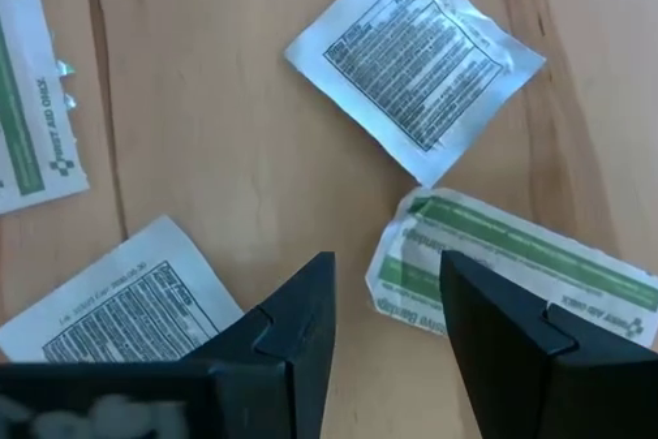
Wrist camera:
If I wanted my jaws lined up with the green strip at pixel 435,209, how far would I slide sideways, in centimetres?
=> 1.2 cm right, roughly.
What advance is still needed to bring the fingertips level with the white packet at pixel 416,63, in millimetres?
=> Approximately 35 mm.
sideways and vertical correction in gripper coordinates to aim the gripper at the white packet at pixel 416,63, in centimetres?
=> The gripper should go 0.6 cm right and 5.0 cm up.
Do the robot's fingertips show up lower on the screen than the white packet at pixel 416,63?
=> Yes.
